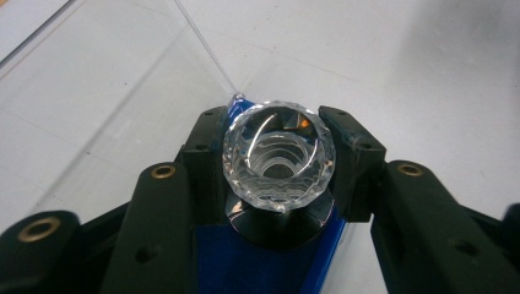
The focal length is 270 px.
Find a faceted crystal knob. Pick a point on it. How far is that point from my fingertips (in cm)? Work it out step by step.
Where the fingertips would meet: at (272, 135), depth ≈ 10.8 cm
Faceted crystal knob: at (279, 154), depth ≈ 10.0 cm
Ahead = object depth - fingertip depth = 10.0 - 10.8 = -0.8 cm
Right of the fingertips ≈ 0.2 cm
Down from the fingertips ≈ 0.7 cm
Straight-line distance = sqrt(ahead^2 + right^2 + down^2) = sqrt((-0.8)^2 + 0.2^2 + 0.7^2) = 1.1 cm
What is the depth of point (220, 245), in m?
0.13
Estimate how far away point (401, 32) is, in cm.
19.5
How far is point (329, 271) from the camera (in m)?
0.13
